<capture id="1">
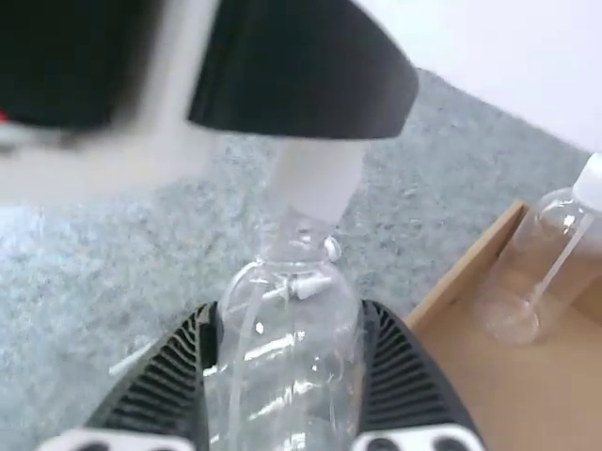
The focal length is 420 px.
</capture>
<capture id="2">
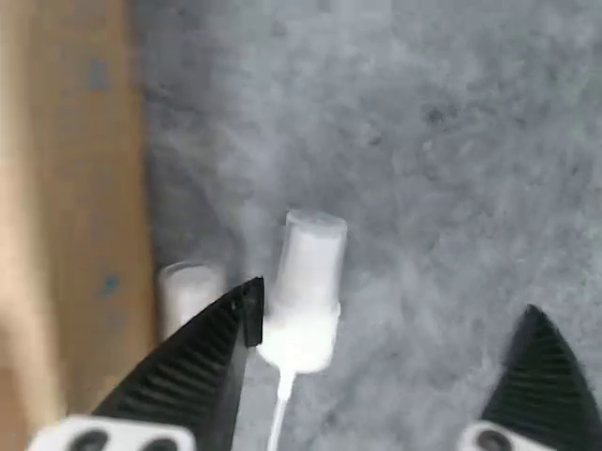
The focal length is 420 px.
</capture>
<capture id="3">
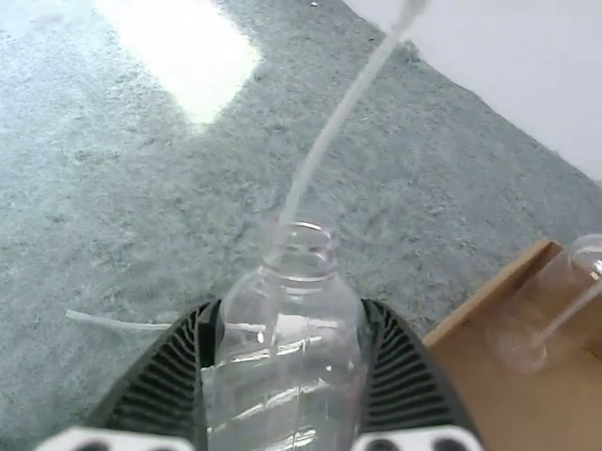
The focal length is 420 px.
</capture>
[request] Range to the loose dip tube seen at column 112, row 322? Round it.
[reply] 24 centimeters
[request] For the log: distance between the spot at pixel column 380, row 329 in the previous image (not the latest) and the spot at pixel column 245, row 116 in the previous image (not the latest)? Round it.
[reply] 8 centimeters
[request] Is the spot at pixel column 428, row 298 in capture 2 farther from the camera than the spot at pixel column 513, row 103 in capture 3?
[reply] No
